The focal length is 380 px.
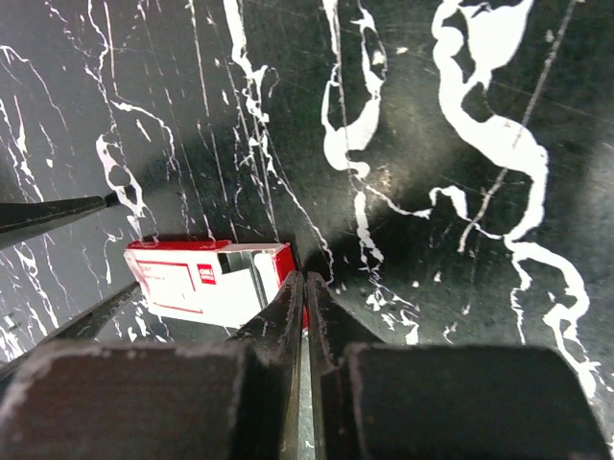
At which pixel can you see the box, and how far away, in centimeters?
(197,283), 17.1 centimeters

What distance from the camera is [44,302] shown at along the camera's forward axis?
30.1 centimetres

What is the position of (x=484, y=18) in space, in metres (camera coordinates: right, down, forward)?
(0.043, -0.054, 0.093)

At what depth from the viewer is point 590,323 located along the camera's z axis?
108 millimetres

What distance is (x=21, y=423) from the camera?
30 millimetres

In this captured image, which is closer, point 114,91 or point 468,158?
point 468,158

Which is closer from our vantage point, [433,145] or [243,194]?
[433,145]

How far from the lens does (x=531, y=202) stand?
0.10 m

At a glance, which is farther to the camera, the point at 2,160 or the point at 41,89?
the point at 2,160

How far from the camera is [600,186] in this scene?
9.4 cm

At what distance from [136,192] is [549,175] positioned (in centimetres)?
17.5

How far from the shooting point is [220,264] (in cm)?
15.9

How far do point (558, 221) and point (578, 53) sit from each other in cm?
4.2

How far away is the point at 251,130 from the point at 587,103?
4.01 inches

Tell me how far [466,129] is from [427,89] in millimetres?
16

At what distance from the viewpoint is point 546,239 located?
0.10 metres

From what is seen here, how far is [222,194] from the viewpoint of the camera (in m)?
0.16

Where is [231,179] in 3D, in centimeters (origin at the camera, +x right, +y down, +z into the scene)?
(-3.2, -2.2, 15.4)
